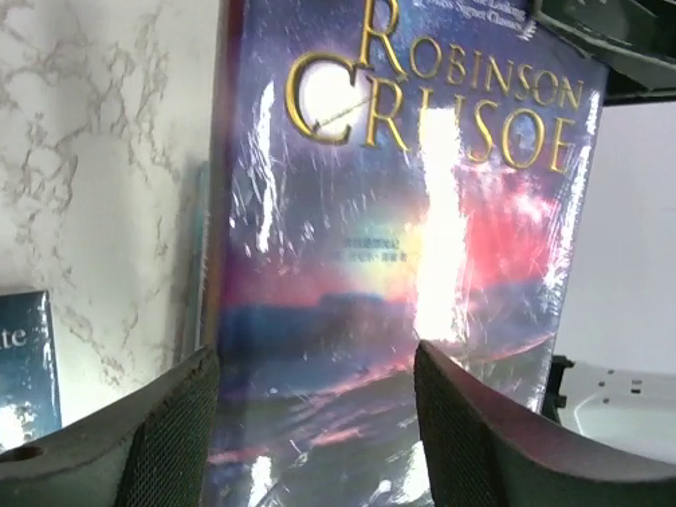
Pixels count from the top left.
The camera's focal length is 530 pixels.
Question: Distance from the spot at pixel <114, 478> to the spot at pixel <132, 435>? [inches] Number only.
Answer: 0.3

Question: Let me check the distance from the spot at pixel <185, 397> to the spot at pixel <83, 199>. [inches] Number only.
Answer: 8.5

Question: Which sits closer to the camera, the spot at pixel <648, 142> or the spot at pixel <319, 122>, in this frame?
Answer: spot at pixel <319, 122>

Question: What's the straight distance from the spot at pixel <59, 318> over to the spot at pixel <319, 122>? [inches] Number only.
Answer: 7.9

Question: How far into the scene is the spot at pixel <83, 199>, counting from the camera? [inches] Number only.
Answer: 11.2

